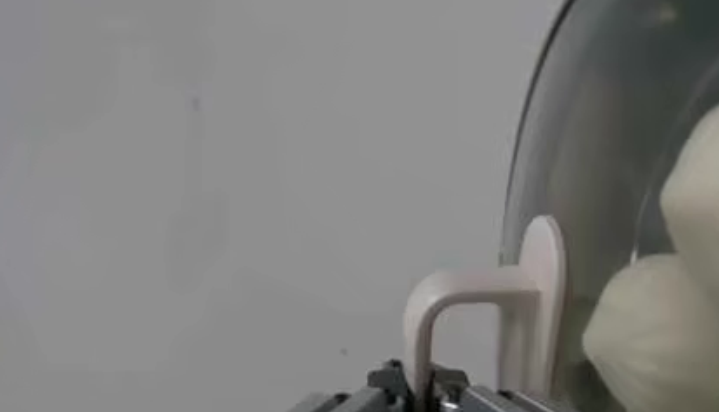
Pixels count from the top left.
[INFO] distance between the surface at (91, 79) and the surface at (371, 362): 36 centimetres
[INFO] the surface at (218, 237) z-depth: 53 centimetres
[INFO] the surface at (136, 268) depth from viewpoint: 54 centimetres
